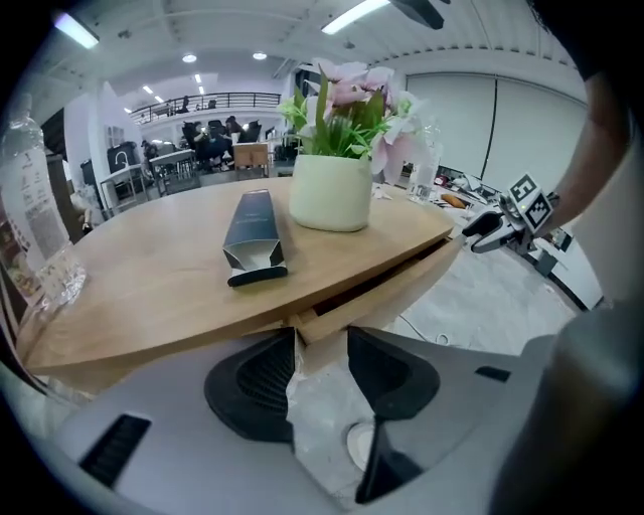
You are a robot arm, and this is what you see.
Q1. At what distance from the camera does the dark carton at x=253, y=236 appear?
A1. The dark carton at x=253, y=236 sits about 11.3 cm away.

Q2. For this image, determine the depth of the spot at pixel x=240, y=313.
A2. The spot at pixel x=240, y=313 sits about 8.3 cm away.

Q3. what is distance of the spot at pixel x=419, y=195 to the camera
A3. 34.3 cm, roughly.

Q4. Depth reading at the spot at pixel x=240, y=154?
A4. Approximately 211.3 cm.

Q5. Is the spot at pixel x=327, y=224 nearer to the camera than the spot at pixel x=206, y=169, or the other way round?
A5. The spot at pixel x=327, y=224, by the look of it.

